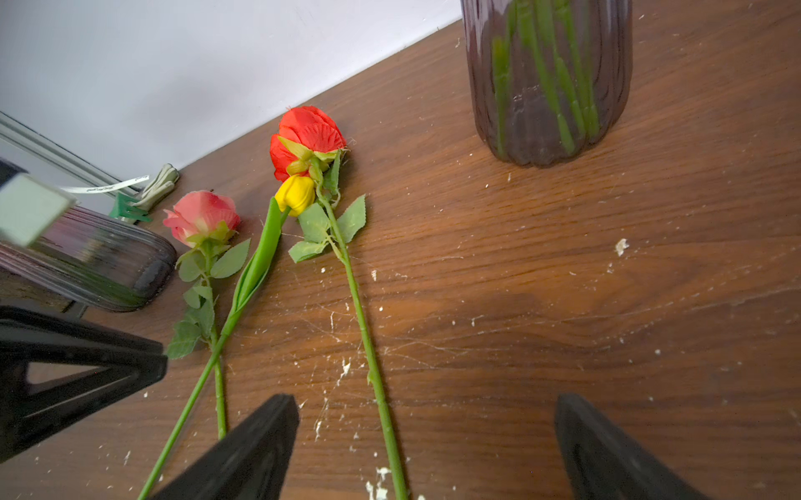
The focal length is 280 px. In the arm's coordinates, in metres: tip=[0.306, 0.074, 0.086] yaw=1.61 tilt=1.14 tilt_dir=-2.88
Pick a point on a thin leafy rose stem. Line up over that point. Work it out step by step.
Thin leafy rose stem: at (396, 466)
Where the gripper would land: (471, 431)
Gap right in the picture ~ -0.043 m
Gap up in the picture ~ -0.014 m
Picture right, in the arm's axes = (cos(yaw), sin(yaw)) = (cos(1.61), sin(1.61)) = (-0.039, 0.999)
Picture up, in the arm's axes = (-sin(yaw), cos(yaw)) = (-0.999, -0.039)
Move = gap right * picture right + gap up * picture up = -0.043 * (-0.039, 0.999) + (-0.014) * (-0.999, -0.039) = (0.016, -0.042) m
Goal = tip + move = (0.306, 0.074) + (0.016, -0.042) = (0.322, 0.032) m
Length of the move = sqrt(0.016**2 + (-0.042)**2) = 0.045 m
Lined up before the move (within 0.02 m)? 0.045 >= 0.02, so no
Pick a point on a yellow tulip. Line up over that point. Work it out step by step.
Yellow tulip: at (296, 191)
Where the gripper would land: (471, 431)
Gap right in the picture ~ -0.155 m
Gap up in the picture ~ 0.208 m
Picture right, in the arm's axes = (cos(yaw), sin(yaw)) = (cos(1.61), sin(1.61)) = (-0.039, 0.999)
Picture up, in the arm's axes = (-sin(yaw), cos(yaw)) = (-0.999, -0.039)
Move = gap right * picture right + gap up * picture up = -0.155 * (-0.039, 0.999) + 0.208 * (-0.999, -0.039) = (-0.202, -0.163) m
Goal = tip + move = (0.306, 0.074) + (-0.202, -0.163) = (0.104, -0.089) m
Length of the move = sqrt((-0.202)**2 + (-0.163)**2) = 0.260 m
Lined up before the move (within 0.02 m)? 0.260 >= 0.02, so no
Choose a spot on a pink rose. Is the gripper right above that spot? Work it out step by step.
Pink rose: at (204, 211)
Where the gripper would land: (471, 431)
Gap right in the picture ~ -0.280 m
Gap up in the picture ~ 0.213 m
Picture right, in the arm's axes = (cos(yaw), sin(yaw)) = (cos(1.61), sin(1.61)) = (-0.039, 0.999)
Picture up, in the arm's axes = (-sin(yaw), cos(yaw)) = (-0.999, -0.039)
Move = gap right * picture right + gap up * picture up = -0.280 * (-0.039, 0.999) + 0.213 * (-0.999, -0.039) = (-0.202, -0.288) m
Goal = tip + move = (0.306, 0.074) + (-0.202, -0.288) = (0.104, -0.214) m
Length of the move = sqrt((-0.202)**2 + (-0.288)**2) = 0.352 m
Lined up (within 0.02 m)? 0.352 >= 0.02, so no
